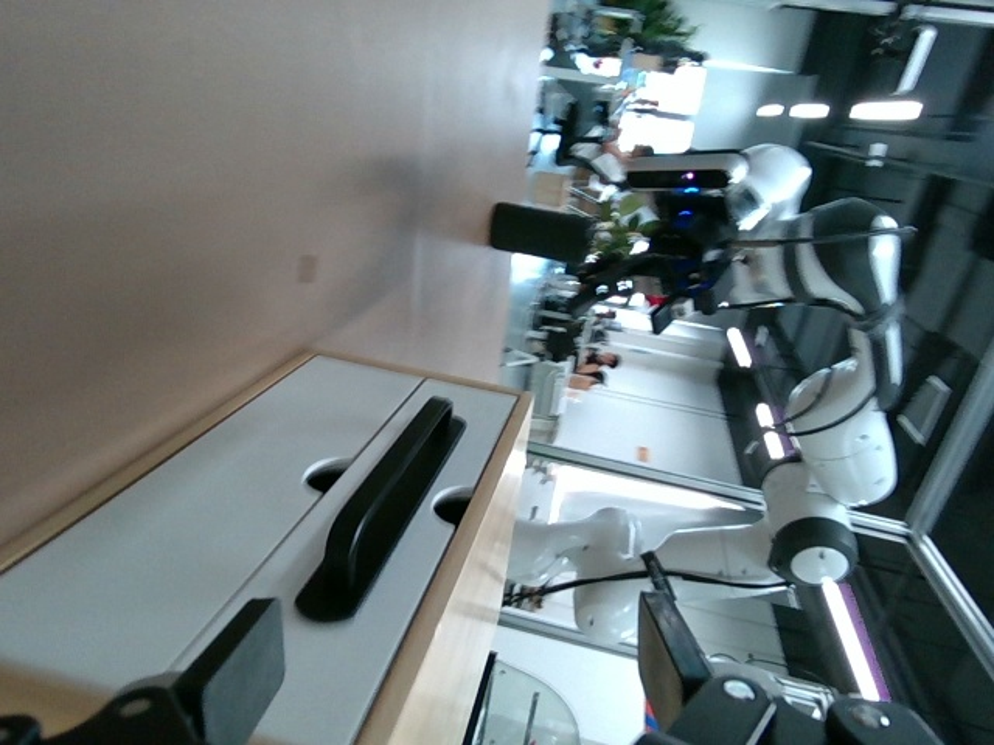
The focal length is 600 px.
**The handle at column 357, row 573 is on the left or the right of the end effector?
a: left
b: right**
a

**Still short of the handle at column 357, row 573 after the jaws advance 0.3 metres straight ahead?
a: No
b: Yes**
a

